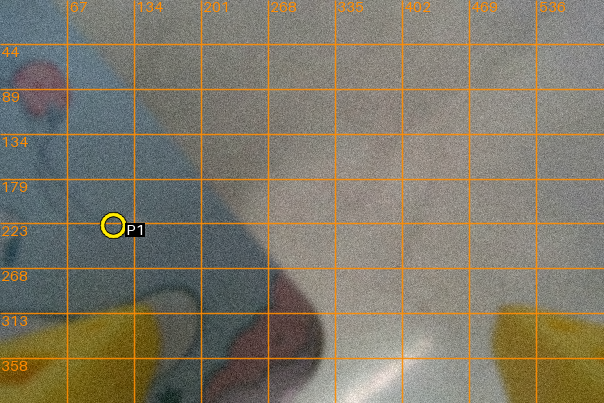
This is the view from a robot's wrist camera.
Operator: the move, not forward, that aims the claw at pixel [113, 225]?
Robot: 5.0 centimeters to the left, 2.0 centimeters up
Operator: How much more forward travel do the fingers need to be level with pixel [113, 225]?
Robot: 1.2 centimeters
